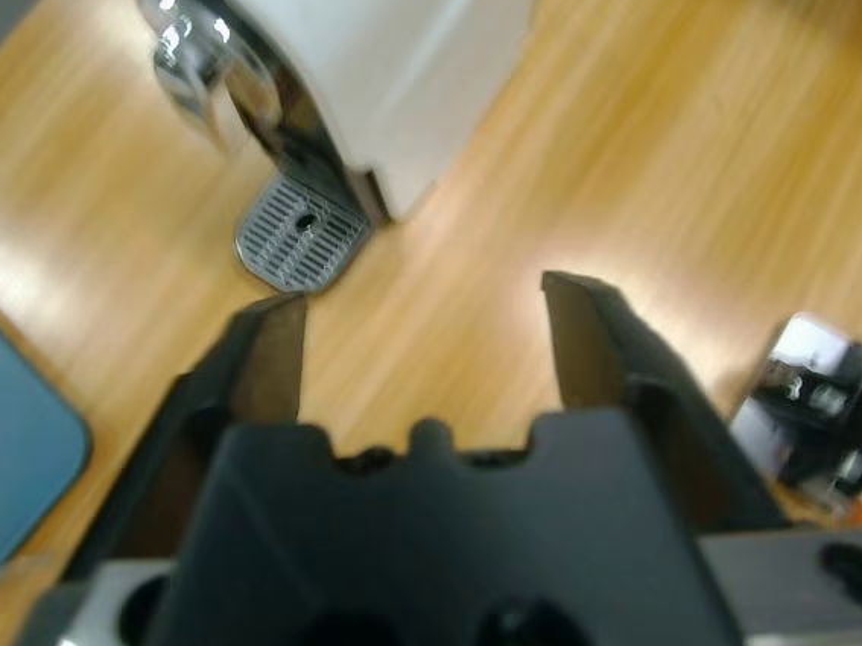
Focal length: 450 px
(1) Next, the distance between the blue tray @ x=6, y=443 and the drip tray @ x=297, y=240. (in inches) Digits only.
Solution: 10.6
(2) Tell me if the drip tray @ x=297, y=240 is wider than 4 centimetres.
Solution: Yes.
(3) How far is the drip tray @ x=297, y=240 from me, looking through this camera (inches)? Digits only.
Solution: 12.8
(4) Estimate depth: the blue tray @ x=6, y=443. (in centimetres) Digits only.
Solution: 33.5
